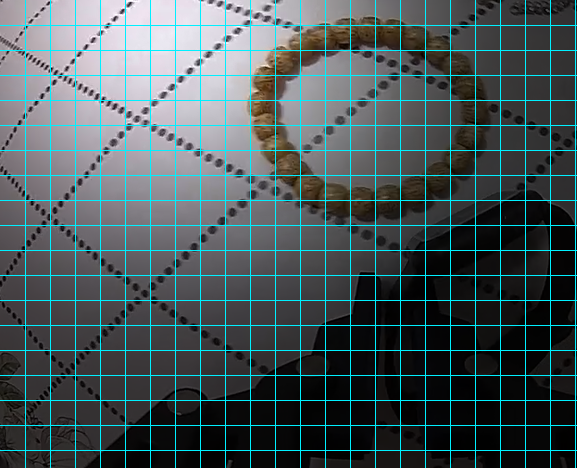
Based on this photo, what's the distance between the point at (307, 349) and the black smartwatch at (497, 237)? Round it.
7 cm
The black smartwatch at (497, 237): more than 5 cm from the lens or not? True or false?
true
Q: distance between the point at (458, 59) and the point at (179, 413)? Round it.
13 cm
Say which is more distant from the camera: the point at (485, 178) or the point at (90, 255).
the point at (90, 255)
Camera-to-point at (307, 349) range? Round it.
14 cm
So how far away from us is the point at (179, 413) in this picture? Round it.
7 cm
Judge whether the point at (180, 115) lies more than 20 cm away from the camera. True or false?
false
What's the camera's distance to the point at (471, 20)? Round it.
13 cm
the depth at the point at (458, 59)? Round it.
12 cm
